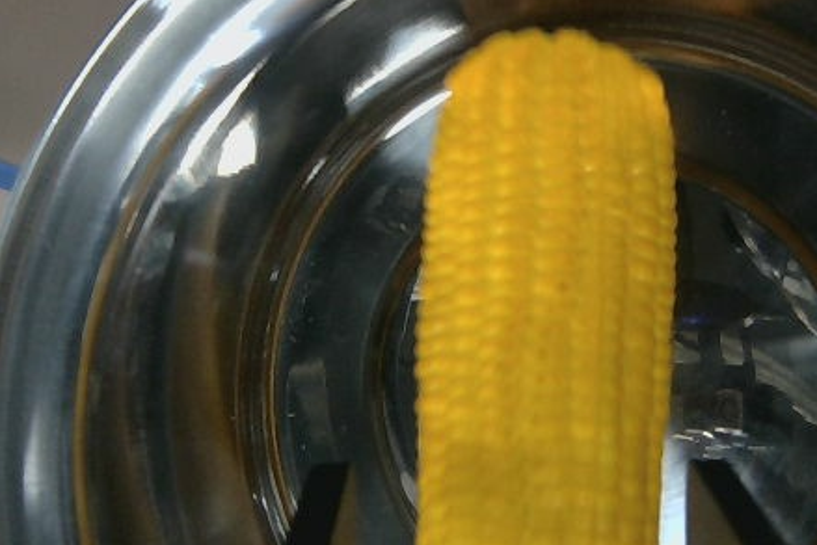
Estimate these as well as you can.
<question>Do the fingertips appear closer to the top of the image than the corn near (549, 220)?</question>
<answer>no</answer>
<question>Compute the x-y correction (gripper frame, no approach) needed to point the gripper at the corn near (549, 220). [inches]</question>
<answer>right: 0.4 inches; up: 2.0 inches</answer>
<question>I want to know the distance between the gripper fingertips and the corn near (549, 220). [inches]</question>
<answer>2.3 inches</answer>
